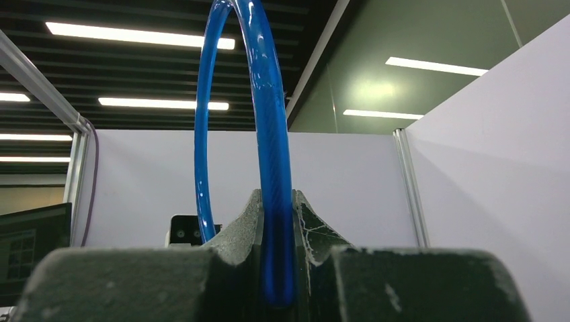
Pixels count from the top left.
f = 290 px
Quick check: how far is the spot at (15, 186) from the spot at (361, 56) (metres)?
4.333 metres or so.
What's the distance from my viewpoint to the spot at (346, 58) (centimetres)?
The spot at (346, 58) sits about 191.8 centimetres away.
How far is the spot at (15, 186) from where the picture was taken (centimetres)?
About 359.0 centimetres from the camera.
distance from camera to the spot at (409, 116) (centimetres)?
Its depth is about 133.1 centimetres.
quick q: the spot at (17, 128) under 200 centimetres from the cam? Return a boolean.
False
